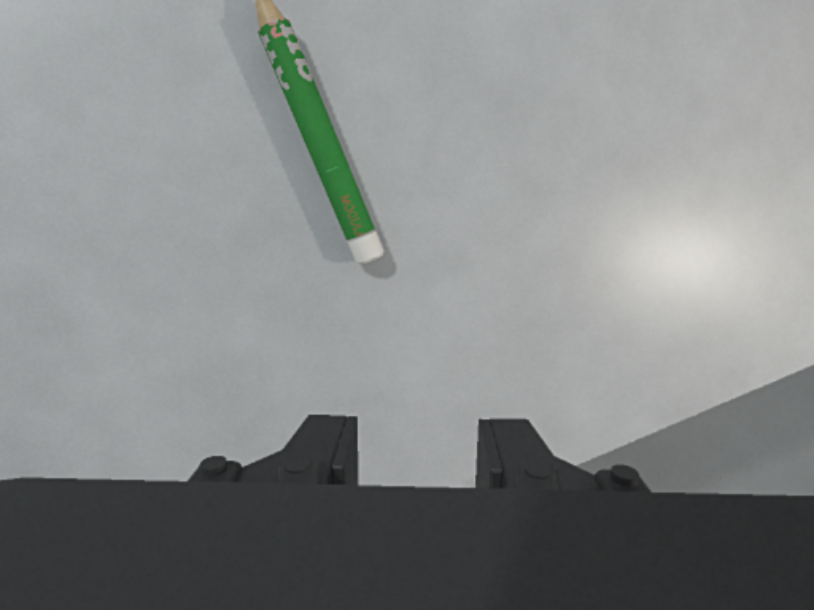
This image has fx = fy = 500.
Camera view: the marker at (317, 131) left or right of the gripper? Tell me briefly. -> The marker at (317, 131) lies to the gripper's left.
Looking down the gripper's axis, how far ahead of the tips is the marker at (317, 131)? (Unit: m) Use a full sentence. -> Measured along the approach axis, the fingertips are short of the marker at (317, 131) by 0.085 metres.
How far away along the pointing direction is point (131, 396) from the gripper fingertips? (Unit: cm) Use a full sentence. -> The along-axis distance from the fingertips to point (131, 396) works out to 6.9 centimetres.
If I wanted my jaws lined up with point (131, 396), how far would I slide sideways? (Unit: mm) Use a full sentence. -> The lateral offset of point (131, 396) from the gripper fingertips is 110 millimetres to the left.
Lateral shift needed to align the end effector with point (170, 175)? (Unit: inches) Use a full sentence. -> With respect to the gripper tips, the lateral displacement of point (170, 175) is 3.6 inches to the left.
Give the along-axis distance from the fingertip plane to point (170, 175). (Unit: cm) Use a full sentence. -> The fingertips would draw level with point (170, 175) after a forward move of 8.2 centimetres.
